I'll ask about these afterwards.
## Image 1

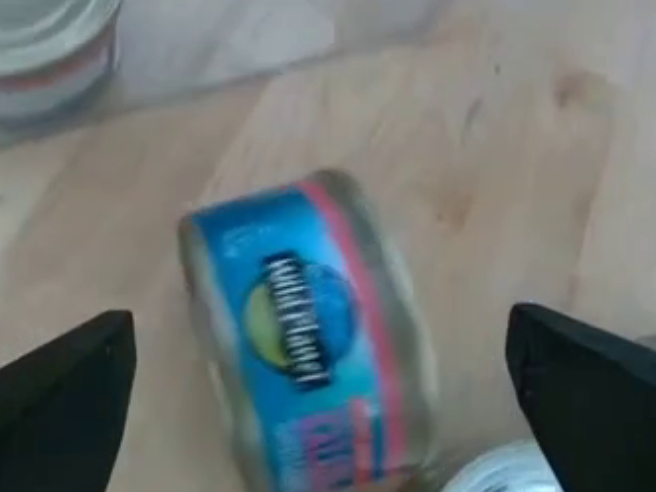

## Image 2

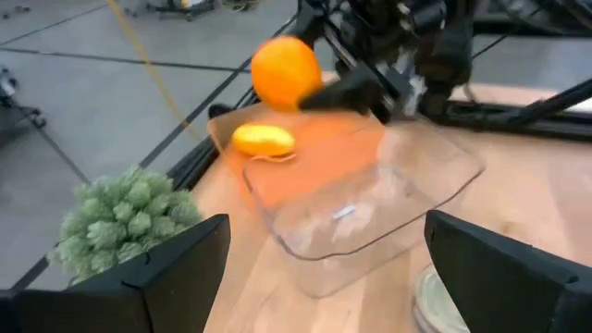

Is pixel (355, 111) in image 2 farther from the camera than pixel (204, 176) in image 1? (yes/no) yes
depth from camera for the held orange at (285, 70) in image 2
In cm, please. 27.6 cm
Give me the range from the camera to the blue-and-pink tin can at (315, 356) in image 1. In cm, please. 13.8 cm
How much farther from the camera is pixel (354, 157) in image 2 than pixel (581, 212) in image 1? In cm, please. 20.6 cm
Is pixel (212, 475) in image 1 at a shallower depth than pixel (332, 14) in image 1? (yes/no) yes
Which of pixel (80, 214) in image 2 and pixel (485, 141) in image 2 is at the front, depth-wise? pixel (80, 214) in image 2
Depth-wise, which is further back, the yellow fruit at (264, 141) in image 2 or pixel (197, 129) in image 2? pixel (197, 129) in image 2
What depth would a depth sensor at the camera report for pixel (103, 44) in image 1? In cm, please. 20.3 cm
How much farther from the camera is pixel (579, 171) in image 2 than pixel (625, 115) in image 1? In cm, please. 15.7 cm
